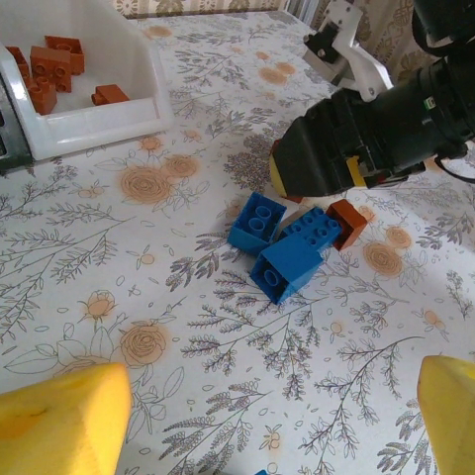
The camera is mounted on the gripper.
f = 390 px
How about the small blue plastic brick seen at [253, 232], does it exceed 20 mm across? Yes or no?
yes
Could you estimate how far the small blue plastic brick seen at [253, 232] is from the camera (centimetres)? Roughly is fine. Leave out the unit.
30
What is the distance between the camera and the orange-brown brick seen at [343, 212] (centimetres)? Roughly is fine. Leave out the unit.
33
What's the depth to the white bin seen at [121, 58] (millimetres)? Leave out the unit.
347
